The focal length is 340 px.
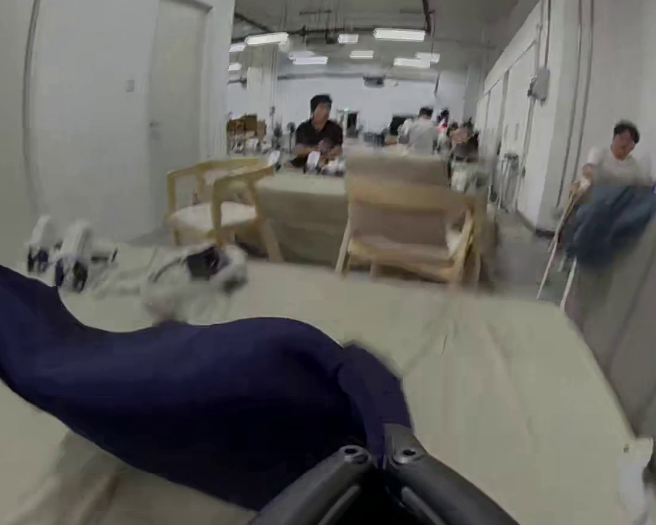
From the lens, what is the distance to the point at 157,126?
2.783m

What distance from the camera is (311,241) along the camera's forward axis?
2.159 meters

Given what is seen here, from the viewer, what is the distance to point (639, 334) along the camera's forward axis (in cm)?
40.3

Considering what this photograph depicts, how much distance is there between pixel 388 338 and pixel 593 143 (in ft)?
10.933

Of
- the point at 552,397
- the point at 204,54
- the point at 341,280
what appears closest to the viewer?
the point at 552,397

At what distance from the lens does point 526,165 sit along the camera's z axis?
139.87 inches

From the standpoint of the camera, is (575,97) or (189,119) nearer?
(575,97)

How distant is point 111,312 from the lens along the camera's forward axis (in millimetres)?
744

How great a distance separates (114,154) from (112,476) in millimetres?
2739

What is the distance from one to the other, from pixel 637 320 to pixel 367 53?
26.584ft

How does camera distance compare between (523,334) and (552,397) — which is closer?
(552,397)

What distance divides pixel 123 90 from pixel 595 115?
422.8 cm

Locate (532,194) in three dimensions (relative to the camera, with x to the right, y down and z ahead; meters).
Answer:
(2.199, -0.779, 3.207)

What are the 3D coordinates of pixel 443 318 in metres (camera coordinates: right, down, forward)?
(0.263, 0.129, 0.745)

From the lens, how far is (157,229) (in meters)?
3.020

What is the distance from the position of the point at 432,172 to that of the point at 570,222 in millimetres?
520

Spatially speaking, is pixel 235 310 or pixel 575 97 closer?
pixel 235 310

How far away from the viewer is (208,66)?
3.178m

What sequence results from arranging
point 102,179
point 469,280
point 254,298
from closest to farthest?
point 254,298 < point 469,280 < point 102,179

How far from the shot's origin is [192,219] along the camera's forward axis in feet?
5.506

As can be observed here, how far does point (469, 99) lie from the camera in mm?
6527

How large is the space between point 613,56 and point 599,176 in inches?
124.25

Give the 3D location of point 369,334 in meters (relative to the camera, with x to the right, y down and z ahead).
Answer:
(0.084, 0.148, 0.684)
